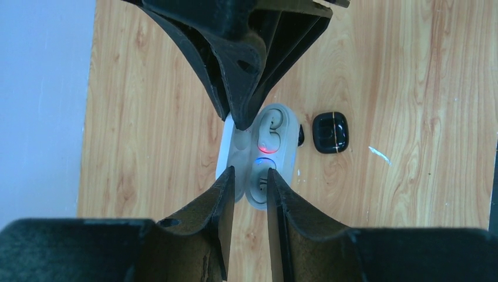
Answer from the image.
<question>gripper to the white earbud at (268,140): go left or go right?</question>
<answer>right</answer>
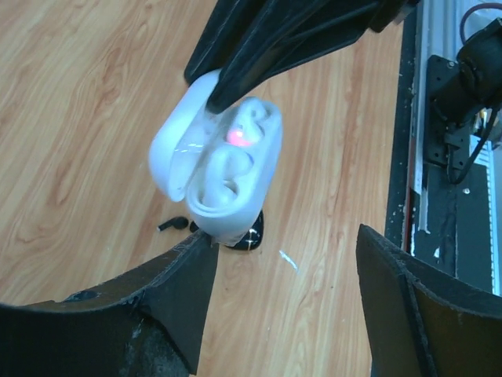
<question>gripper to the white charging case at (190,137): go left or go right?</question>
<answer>left</answer>
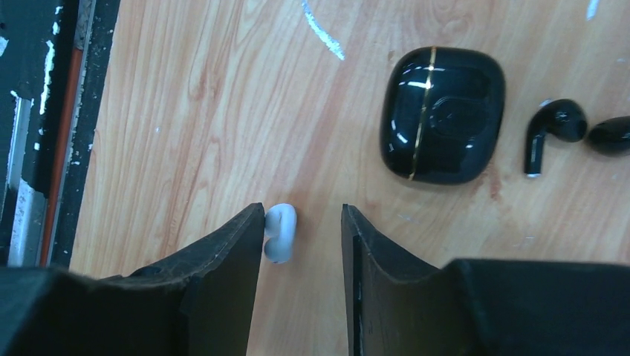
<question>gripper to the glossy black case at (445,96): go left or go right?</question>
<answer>right</answer>
